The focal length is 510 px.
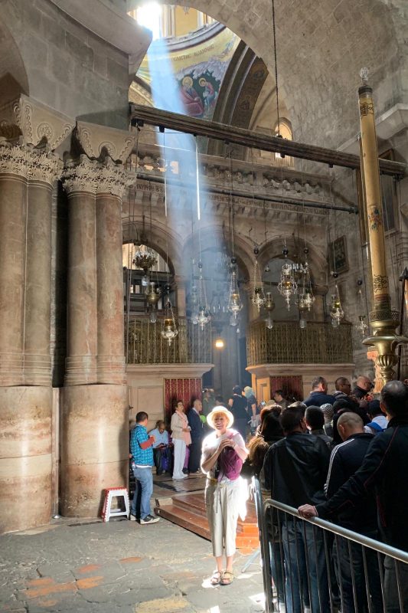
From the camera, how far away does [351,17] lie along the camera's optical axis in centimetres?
1330

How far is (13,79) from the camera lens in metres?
7.03

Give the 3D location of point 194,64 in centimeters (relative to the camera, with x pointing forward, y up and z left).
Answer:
(2302, 1090, 45)

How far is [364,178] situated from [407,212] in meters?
8.09

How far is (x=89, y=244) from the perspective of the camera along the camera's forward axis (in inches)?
283

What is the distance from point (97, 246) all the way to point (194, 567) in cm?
441

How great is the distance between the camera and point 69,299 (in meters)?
7.03

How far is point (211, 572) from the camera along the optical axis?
14.7 ft

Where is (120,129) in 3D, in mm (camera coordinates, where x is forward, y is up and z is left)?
(7520, 2603, 1231)

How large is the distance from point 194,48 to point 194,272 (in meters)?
12.5

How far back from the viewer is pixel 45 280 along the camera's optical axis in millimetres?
6727

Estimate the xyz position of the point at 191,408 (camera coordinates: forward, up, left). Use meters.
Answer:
(11.48, -2.30, 0.28)

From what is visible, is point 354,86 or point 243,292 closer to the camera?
point 354,86

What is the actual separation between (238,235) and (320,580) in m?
12.2

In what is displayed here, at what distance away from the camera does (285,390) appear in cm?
1453

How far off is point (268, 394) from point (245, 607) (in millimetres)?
11004

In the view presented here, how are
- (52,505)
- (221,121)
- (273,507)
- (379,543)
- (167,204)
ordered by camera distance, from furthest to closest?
1. (221,121)
2. (167,204)
3. (52,505)
4. (273,507)
5. (379,543)

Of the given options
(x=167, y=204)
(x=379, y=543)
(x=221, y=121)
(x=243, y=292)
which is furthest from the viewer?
(x=221, y=121)

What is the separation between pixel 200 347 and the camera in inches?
533

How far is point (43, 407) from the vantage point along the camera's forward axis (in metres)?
6.32

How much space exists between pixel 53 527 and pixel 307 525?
12.6 ft

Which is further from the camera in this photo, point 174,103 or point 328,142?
point 174,103

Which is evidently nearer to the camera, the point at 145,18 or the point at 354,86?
the point at 354,86
